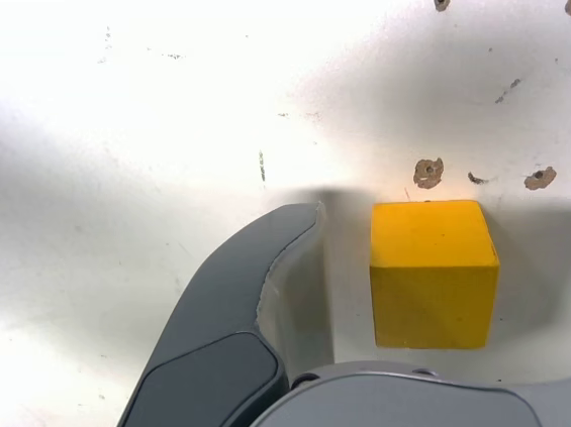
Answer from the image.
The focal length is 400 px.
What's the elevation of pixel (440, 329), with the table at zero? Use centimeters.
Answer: 4.5 cm
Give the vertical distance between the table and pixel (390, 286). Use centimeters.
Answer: 4.4 cm
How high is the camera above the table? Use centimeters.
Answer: 13.8 cm
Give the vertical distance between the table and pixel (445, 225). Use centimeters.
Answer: 1.8 cm
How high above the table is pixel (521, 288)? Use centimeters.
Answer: 0.0 cm
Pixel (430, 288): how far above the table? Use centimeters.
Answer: 4.3 cm
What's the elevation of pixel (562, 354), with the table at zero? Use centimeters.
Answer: 0.0 cm
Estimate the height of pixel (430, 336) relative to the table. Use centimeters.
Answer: 4.6 cm
